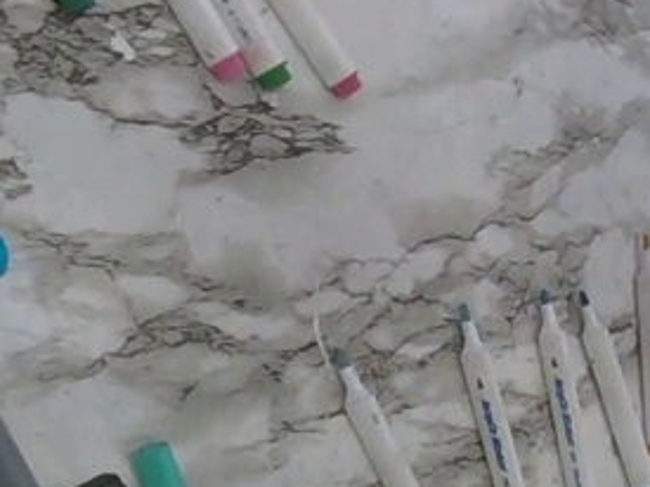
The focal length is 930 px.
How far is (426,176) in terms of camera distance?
0.386 metres

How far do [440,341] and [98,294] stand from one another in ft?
0.472

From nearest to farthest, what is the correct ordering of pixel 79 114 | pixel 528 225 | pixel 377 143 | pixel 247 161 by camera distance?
pixel 79 114 < pixel 247 161 < pixel 377 143 < pixel 528 225

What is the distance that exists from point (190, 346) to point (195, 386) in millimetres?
14

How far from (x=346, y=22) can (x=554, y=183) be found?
12.7cm

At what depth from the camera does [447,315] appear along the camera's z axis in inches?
15.13

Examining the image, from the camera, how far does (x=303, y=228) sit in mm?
349

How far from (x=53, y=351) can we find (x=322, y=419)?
10.1cm

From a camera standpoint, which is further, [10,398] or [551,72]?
[551,72]

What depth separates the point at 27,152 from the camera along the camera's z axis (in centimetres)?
29.6

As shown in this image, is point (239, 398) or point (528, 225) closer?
point (239, 398)

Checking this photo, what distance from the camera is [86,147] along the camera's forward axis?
306mm

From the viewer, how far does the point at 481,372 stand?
38.1 cm

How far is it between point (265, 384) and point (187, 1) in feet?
0.426

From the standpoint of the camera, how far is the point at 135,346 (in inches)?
12.05

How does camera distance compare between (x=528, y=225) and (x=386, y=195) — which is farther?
(x=528, y=225)

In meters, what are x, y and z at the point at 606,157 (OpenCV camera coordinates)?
(0.139, -0.043, 0.456)

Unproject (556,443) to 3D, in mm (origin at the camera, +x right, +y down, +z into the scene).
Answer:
(107, 92, 413)

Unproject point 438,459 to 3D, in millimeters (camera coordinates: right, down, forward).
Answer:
(47, 89, 372)

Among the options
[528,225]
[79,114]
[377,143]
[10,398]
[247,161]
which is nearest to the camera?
[10,398]

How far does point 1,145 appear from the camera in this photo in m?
0.292

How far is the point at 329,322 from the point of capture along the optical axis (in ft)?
1.147

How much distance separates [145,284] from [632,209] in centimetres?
26.6
